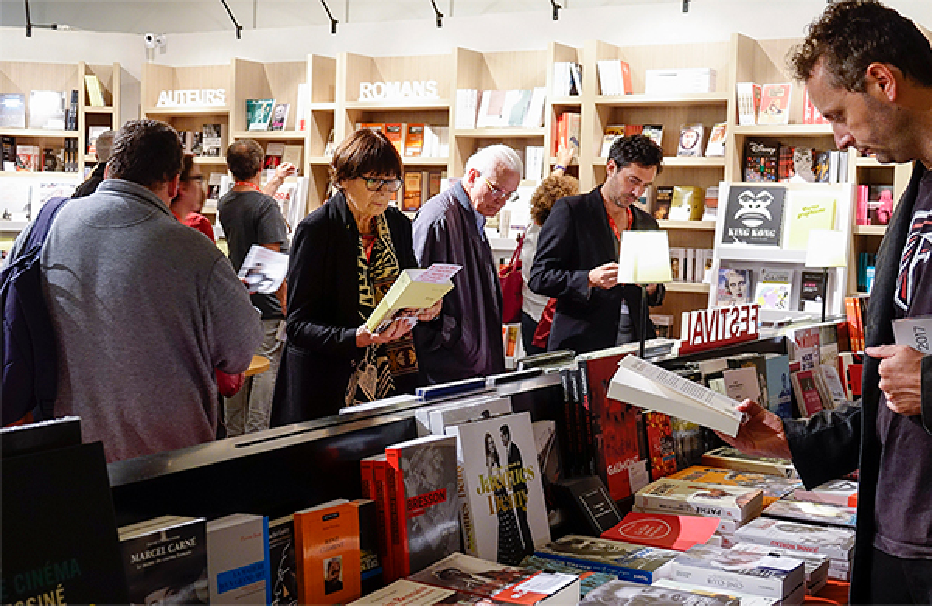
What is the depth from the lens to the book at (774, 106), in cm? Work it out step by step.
Edge pixels: (774, 83), (774, 125)
Real span across the view ≈ 26.5 cm
Span in pixels = 125 − 83 = 42 px
Focal length ≈ 980 px
Depth = focal length × real span ÷ span in pixels = 980 × 26.5 ÷ 42 = 618.3 cm
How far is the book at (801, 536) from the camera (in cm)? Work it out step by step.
Edge pixels: (736, 531), (853, 549)
Real span across the view ≈ 27.2 cm
Span in pixels = √((853 − 736)² + (549 − 531)²) = 118 px
Depth = focal length × real span ÷ span in pixels = 980 × 27.2 ÷ 118 = 225.9 cm
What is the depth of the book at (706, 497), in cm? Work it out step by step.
Edge pixels: (635, 494), (761, 508)
Real span across the view ≈ 31.8 cm
Span in pixels = √((761 − 635)² + (508 − 494)²) = 127 px
Depth = focal length × real span ÷ span in pixels = 980 × 31.8 ÷ 127 = 245.4 cm
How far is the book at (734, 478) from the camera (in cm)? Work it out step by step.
Edge pixels: (671, 475), (786, 495)
Real span across the view ≈ 32.3 cm
Span in pixels = √((786 − 671)² + (495 − 475)²) = 117 px
Depth = focal length × real span ÷ span in pixels = 980 × 32.3 ÷ 117 = 270.5 cm
